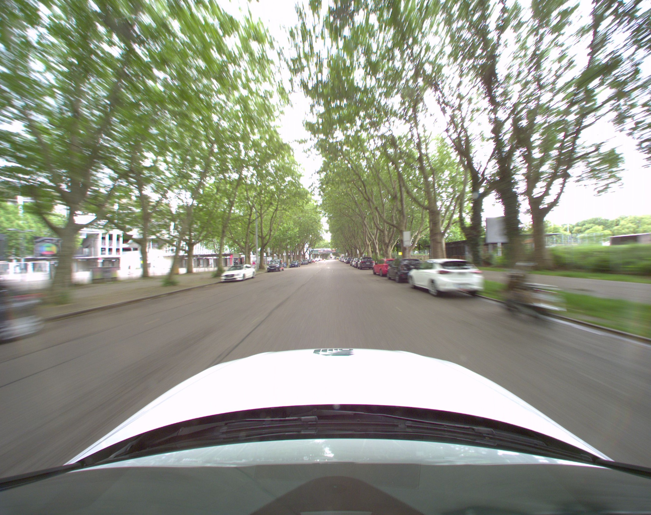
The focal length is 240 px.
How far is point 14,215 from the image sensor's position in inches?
2157

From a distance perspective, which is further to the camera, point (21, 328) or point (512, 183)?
point (512, 183)

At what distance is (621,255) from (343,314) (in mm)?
18518

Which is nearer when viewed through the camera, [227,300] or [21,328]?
[21,328]

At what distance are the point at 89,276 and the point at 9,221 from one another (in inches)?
2434

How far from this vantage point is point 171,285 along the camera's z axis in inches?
659

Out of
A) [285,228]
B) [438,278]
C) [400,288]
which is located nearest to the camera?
[438,278]

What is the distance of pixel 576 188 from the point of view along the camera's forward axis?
63.9 ft

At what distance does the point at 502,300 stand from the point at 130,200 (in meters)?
39.3

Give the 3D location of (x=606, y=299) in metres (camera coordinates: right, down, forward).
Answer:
(7.79, 1.20, 6.88)

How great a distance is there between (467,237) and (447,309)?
68.7 ft

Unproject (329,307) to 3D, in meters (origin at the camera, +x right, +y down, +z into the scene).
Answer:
(-0.01, 1.57, 7.54)

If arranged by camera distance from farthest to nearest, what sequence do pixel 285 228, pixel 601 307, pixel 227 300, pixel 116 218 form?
pixel 285 228 > pixel 116 218 > pixel 227 300 > pixel 601 307

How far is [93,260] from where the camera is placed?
66.1 feet

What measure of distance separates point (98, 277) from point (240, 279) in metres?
11.5

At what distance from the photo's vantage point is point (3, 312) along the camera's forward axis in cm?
547

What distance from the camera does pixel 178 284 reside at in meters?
17.5

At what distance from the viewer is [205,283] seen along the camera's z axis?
1835 cm

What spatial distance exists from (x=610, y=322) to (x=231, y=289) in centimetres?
1465

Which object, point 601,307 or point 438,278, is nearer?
point 601,307

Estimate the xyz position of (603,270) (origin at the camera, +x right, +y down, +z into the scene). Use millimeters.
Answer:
(15195, 785, 13516)

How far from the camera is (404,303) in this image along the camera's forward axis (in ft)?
25.6

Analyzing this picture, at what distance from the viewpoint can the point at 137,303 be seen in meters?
11.0
